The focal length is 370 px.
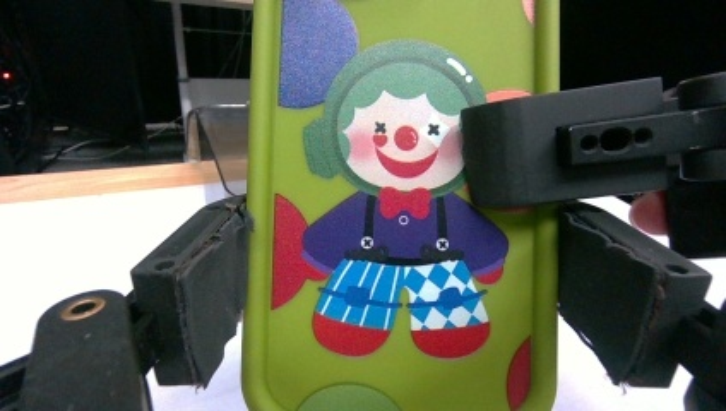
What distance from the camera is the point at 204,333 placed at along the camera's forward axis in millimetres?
66

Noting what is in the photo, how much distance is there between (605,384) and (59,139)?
7.250ft

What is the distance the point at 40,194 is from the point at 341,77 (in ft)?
1.41

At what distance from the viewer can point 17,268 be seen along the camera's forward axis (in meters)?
0.27

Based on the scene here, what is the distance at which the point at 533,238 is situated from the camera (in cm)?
8.8

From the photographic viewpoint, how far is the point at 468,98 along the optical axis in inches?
3.33

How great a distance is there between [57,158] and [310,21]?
6.490ft

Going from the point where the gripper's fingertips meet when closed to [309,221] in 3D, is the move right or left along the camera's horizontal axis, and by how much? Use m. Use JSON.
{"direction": "left", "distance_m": 0.022}

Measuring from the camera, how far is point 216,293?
0.232 feet

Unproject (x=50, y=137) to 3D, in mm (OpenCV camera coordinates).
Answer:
(-1423, -310, 1677)

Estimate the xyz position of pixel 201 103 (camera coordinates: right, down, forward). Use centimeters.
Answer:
(-68.9, -43.6, 157.6)

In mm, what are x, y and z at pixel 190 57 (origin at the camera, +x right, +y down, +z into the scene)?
(-756, -652, 1621)

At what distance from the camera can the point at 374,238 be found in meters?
0.09

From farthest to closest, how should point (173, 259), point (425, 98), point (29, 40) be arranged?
1. point (29, 40)
2. point (425, 98)
3. point (173, 259)

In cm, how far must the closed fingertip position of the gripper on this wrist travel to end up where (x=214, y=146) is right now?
18.2

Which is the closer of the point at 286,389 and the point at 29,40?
the point at 286,389

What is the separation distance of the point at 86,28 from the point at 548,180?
1.73 m

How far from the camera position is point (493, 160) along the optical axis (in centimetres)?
8.6

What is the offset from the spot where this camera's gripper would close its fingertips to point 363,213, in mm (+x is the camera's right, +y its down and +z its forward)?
(-9, -6, -28)

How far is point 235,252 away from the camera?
3.07 inches

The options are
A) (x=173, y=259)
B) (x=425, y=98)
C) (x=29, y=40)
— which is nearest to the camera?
(x=173, y=259)

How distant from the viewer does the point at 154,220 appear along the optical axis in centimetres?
33.4

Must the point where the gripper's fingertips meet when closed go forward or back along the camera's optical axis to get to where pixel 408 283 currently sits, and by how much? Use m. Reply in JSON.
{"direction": "back", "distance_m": 0.026}

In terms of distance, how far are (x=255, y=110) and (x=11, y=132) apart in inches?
66.35

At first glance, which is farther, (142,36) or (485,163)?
(142,36)

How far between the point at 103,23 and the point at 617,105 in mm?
1658
